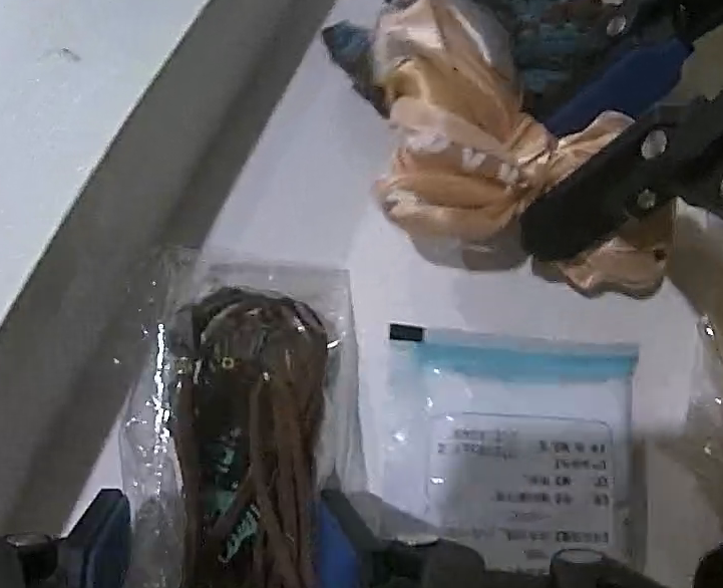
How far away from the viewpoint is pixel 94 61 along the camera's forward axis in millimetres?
243

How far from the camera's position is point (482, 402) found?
0.648 ft

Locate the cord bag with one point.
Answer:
(248, 435)

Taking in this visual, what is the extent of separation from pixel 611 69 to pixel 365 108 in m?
0.089

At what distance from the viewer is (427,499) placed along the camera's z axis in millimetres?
183

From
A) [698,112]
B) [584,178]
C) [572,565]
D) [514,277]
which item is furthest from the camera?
[514,277]

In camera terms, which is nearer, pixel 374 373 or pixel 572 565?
pixel 572 565

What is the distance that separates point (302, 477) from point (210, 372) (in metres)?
0.033

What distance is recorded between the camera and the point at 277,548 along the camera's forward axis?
0.143 meters

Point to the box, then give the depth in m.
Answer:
(183,74), 0.189 m

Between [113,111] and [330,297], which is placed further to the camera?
[113,111]

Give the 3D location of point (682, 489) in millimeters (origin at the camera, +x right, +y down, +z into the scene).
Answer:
(93, 53, 193)

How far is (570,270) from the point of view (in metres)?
0.196

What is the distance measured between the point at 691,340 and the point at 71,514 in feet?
0.605

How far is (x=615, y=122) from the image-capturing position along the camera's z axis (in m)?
0.178

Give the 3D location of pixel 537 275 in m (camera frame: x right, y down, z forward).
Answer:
(0.053, -0.006, 0.219)

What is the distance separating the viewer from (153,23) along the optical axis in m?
0.255

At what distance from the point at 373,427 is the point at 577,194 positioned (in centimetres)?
7.7

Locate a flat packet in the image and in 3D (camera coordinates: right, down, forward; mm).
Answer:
(523,435), at (43, 36, 191)

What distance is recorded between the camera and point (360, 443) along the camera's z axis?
18.7 centimetres
